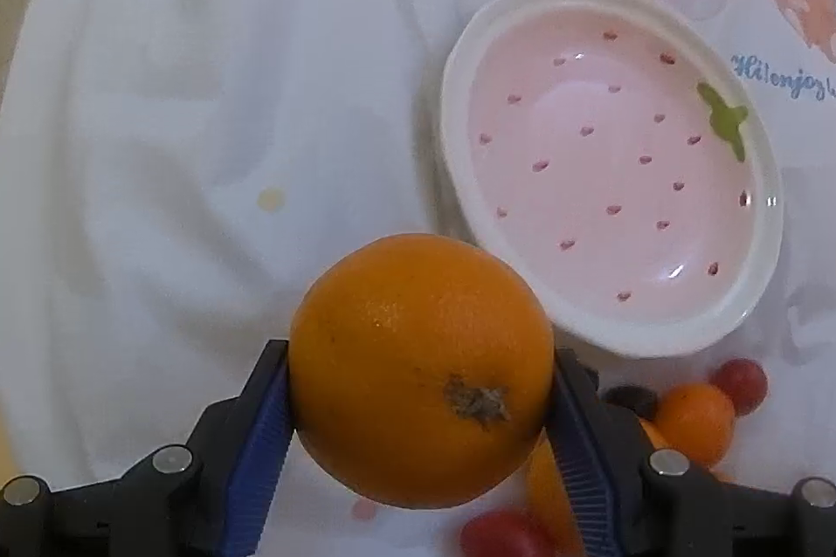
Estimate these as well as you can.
> Is the pink strawberry-pattern bowl @ (607,151) farther from the left or right edge of the photo?
Options: left | right
left
> A robot must accept the correct claim about distance to the camera. Which does it accept: the big orange @ (418,345) is nearer or the red tomato @ (505,546) is nearer?
Options: the big orange is nearer | the red tomato is nearer
the big orange is nearer
> If the red tomato @ (505,546) were put where the big orange @ (418,345) is and the big orange @ (418,345) where the red tomato @ (505,546) is, would the big orange @ (418,345) be moving toward the camera?
Options: no | yes
no
